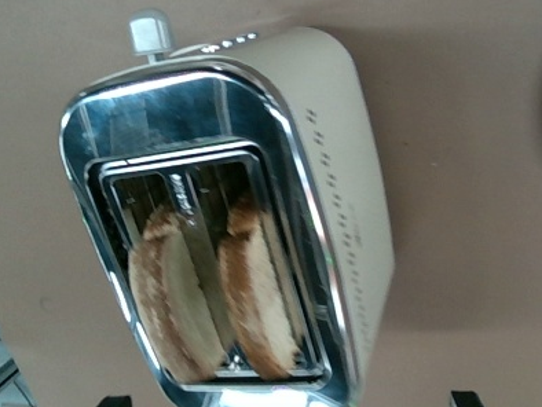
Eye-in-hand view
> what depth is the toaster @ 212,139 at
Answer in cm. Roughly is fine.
28 cm.
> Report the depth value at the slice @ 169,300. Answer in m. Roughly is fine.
0.29 m.
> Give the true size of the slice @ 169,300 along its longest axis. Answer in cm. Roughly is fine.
10 cm.
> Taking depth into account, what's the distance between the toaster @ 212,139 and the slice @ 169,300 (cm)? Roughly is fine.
9 cm.
